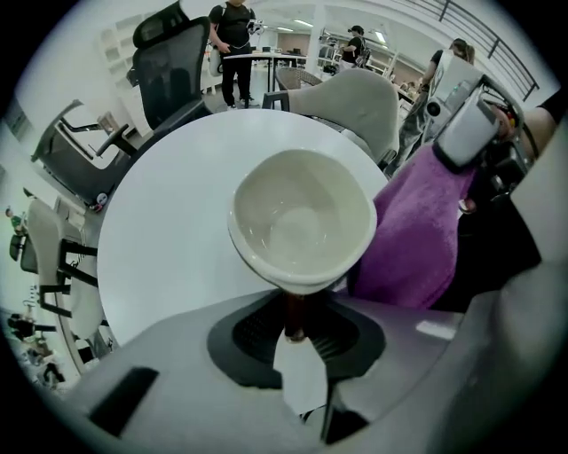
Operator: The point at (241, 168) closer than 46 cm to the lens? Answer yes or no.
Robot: Yes.
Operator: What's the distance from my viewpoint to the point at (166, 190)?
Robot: 17.5 cm.
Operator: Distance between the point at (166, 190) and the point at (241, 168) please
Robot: 13.7 cm.
